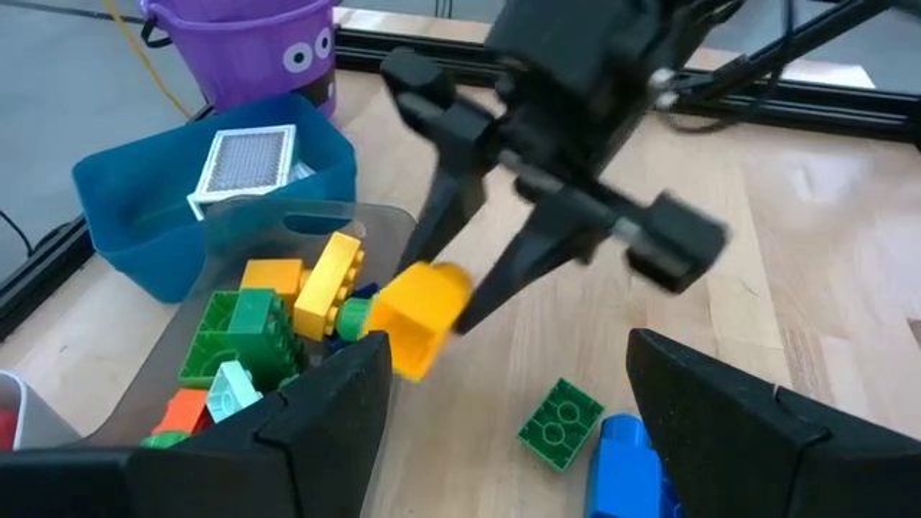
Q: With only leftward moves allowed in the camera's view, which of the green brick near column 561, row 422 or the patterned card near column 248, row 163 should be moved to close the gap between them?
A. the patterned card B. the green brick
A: B
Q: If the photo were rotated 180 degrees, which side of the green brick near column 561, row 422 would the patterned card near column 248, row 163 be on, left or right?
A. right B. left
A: A
